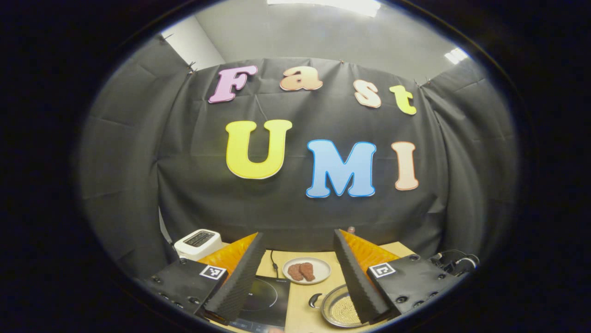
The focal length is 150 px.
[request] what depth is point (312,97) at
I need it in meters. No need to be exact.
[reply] It's about 0.73 m away.
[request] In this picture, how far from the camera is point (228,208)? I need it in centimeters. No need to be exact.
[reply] Maybe 71 cm.
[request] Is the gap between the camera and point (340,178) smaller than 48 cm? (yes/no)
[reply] No
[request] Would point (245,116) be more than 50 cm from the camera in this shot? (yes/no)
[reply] Yes
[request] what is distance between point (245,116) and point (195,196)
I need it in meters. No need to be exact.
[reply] Just about 0.60 m.
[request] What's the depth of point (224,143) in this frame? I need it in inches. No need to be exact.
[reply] Around 28 in.
